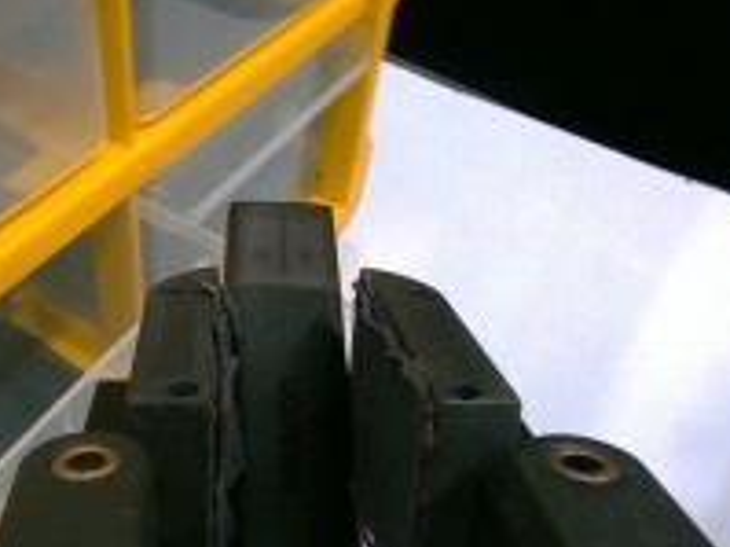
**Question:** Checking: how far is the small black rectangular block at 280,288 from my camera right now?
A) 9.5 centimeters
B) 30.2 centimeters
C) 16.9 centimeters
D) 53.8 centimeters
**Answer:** A)

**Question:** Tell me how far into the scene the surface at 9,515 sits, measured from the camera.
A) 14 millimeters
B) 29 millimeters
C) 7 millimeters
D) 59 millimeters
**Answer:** D)

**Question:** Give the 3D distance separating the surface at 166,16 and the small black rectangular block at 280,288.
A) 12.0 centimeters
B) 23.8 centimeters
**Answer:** A)

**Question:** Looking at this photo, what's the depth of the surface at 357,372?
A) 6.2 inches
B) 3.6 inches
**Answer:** B)

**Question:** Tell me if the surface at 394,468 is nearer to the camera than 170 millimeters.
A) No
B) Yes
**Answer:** B)

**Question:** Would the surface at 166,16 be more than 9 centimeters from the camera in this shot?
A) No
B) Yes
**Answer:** B)

